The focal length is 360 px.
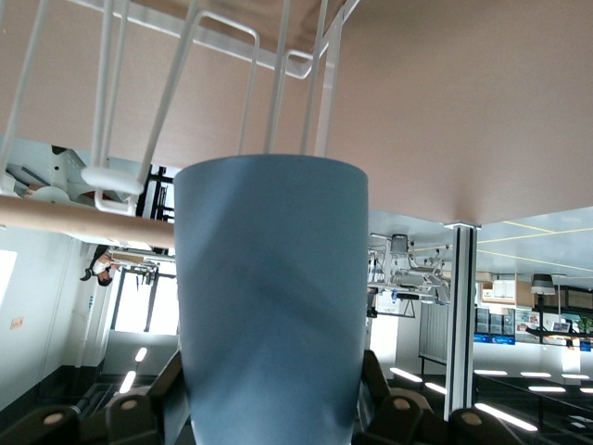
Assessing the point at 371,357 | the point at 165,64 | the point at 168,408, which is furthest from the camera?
the point at 165,64

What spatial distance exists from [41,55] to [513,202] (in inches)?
26.86

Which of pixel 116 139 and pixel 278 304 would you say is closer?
pixel 278 304

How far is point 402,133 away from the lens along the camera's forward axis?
0.406 meters

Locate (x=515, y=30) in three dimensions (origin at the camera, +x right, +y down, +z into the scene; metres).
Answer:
(0.145, -0.131, 0.238)

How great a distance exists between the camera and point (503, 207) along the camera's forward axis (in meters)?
0.651

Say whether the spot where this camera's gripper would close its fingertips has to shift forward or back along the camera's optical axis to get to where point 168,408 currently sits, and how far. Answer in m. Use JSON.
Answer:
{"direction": "back", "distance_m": 0.042}

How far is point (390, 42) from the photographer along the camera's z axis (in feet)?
0.858

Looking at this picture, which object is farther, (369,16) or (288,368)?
(369,16)

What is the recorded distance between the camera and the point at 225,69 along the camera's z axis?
31.2 cm

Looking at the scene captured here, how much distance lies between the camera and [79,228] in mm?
167

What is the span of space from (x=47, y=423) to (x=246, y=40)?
0.265m

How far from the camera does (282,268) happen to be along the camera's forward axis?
4.02 inches

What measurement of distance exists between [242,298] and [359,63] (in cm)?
25.0

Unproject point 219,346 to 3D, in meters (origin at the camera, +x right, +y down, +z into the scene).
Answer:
(-0.024, 0.036, 0.107)

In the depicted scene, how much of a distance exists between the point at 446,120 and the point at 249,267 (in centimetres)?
33.2

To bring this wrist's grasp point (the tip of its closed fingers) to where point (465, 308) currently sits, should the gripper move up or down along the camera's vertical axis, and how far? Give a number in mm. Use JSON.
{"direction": "down", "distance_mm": 130}

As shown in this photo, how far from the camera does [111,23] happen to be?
0.248 metres

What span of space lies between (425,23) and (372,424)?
24.8cm

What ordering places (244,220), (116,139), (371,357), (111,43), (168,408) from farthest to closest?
(116,139)
(111,43)
(371,357)
(168,408)
(244,220)

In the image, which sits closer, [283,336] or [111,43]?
[283,336]

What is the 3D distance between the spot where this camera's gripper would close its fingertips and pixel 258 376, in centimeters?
6.2

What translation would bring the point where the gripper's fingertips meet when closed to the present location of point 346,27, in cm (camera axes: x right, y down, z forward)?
(4.4, -20.3, 8.8)

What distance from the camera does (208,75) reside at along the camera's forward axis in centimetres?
32.6

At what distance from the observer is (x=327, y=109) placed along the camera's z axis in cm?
21.6

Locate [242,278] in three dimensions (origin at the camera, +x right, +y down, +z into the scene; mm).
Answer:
(-16, 15, 103)

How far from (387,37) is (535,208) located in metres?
0.529
